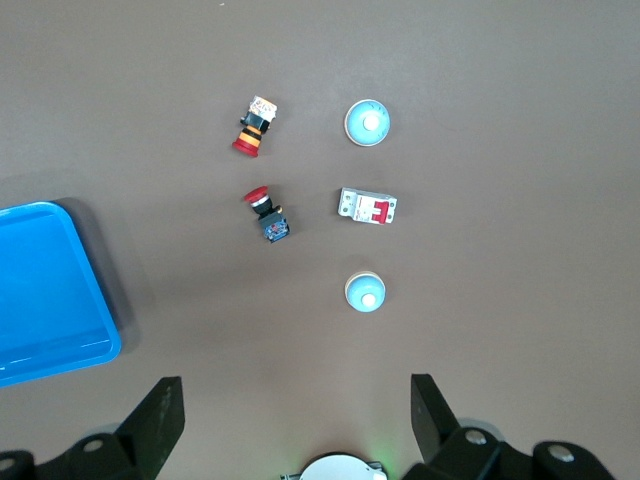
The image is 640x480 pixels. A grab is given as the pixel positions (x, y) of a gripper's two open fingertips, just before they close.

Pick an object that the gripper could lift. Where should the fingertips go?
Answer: [[235, 117], [274, 135]]

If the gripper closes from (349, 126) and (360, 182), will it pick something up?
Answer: No

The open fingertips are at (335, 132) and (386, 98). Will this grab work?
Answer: Yes

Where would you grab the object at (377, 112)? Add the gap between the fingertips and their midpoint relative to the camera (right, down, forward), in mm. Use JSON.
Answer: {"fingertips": [[361, 93], [369, 152]], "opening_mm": 82, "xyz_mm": [61, -168, 549]}

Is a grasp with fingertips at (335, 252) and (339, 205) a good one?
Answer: No

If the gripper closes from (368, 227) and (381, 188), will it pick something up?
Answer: Yes

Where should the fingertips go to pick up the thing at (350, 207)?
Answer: [[363, 225], [371, 186]]

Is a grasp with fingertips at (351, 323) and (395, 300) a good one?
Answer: No

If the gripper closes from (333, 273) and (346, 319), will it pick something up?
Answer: No

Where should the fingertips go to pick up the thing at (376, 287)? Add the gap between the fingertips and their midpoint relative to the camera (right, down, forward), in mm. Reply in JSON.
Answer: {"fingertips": [[340, 298], [388, 279]], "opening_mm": 81, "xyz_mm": [67, 76, 616]}

